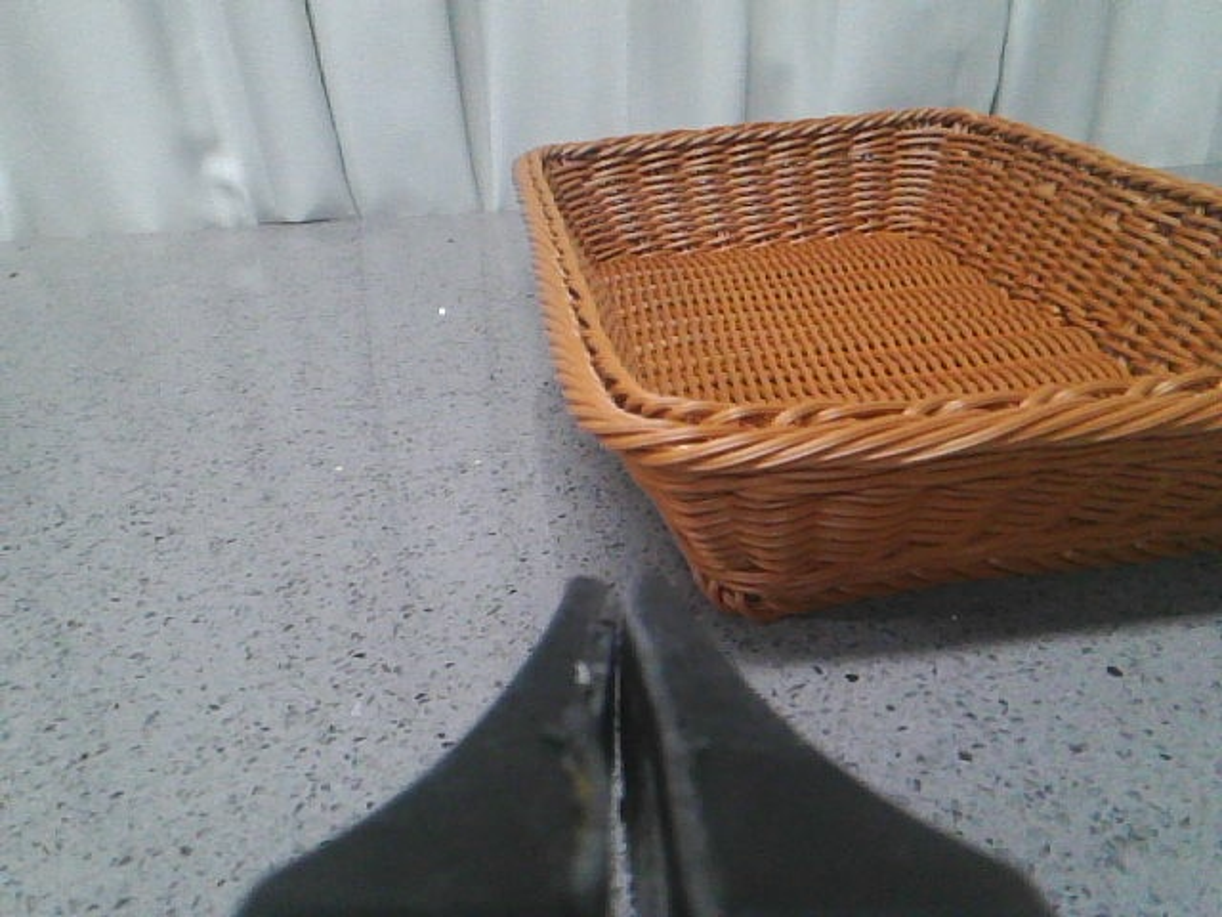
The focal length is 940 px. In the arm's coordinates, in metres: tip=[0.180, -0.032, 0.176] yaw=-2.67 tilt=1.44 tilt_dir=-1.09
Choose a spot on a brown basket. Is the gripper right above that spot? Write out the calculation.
Brown basket: pixel (888, 352)
Where the gripper would land: below the image
Offset right in the image ≈ 0.107 m
Offset up in the image ≈ 0.238 m
Image right, in the arm's axes = (cos(yaw), sin(yaw)) = (cos(-2.67), sin(-2.67)) = (-0.891, -0.454)
Image up, in the arm's axes = (-sin(yaw), cos(yaw)) = (0.454, -0.891)
Move = offset right * image right + offset up * image up = 0.107 * (-0.891, -0.454) + 0.238 * (0.454, -0.891) = (0.013, -0.261) m
New position = tip + move = (0.180, -0.032) + (0.013, -0.261) = (0.193, -0.293) m
Length of the move = sqrt(0.013^2 + (-0.261)^2) = 0.261 m
Lined up (within 0.02 m)? 0.261 >= 0.02, so no
